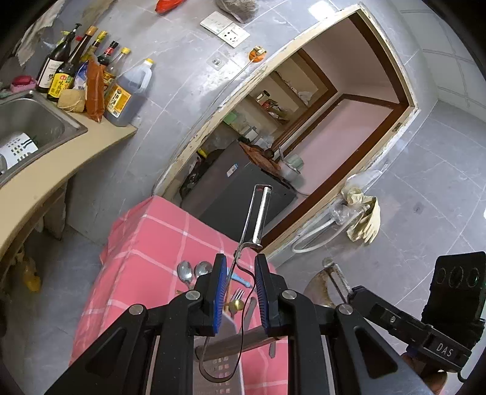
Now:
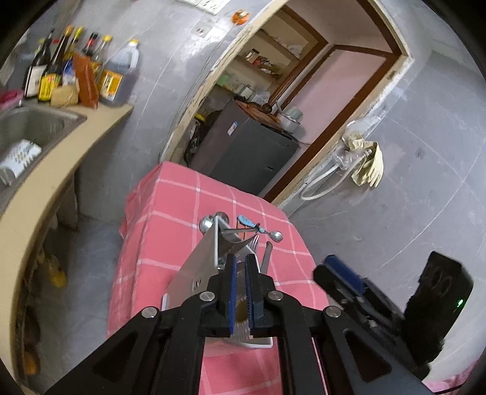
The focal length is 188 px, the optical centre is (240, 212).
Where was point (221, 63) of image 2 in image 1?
[231, 101]
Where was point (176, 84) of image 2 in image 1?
[182, 115]
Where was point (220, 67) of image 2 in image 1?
[229, 104]
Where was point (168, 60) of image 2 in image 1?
[179, 88]
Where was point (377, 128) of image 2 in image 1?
[377, 183]
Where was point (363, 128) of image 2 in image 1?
[363, 182]
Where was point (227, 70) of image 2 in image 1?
[235, 109]
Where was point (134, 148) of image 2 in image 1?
[129, 173]
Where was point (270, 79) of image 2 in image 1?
[277, 124]
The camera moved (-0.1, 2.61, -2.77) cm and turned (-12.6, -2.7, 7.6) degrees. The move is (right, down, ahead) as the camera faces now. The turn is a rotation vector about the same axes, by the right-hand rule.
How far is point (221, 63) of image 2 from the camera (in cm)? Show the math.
Match in image 1: (231, 101)
Lens distortion: too large to triangulate
Estimated depth ≈ 53.2 cm
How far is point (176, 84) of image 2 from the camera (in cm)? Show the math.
Match in image 1: (182, 115)
Lens distortion: too large to triangulate
Estimated depth ≈ 54.4 cm
